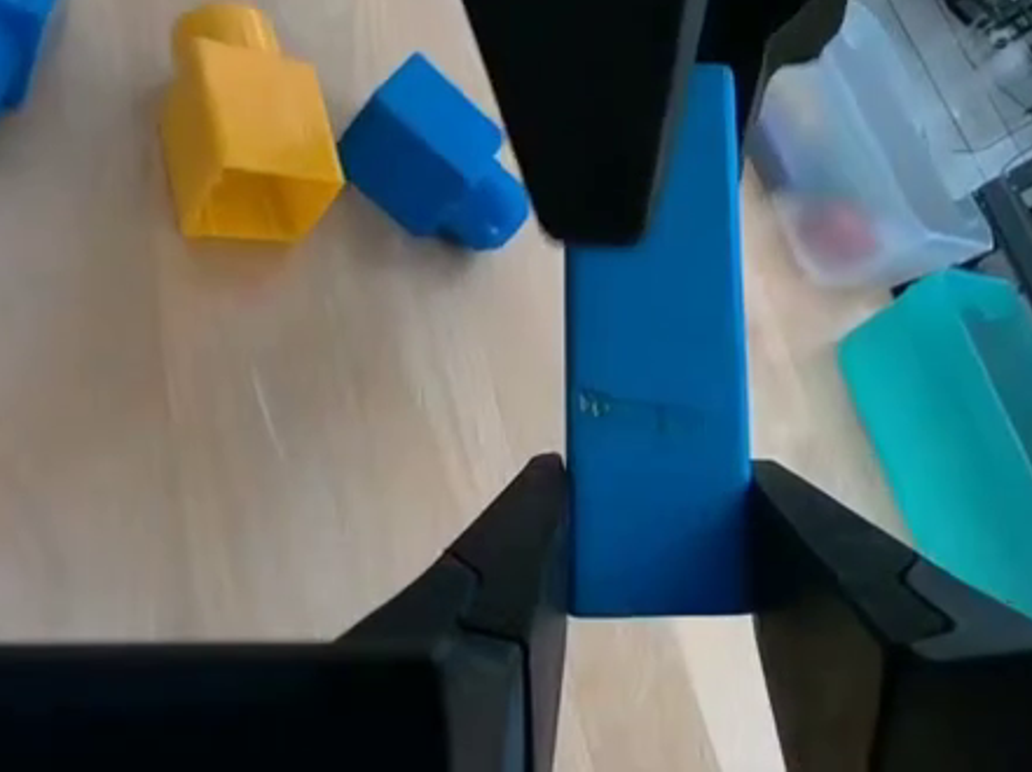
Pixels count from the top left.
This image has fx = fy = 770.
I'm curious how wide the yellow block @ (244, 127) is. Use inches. Around 1.6 in, I'd say.
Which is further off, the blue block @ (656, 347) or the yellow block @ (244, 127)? The yellow block is the more distant one.
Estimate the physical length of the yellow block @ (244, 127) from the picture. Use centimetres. Best guess, 6.0 cm.
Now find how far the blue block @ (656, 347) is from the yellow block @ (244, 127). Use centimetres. About 12.9 cm apart.
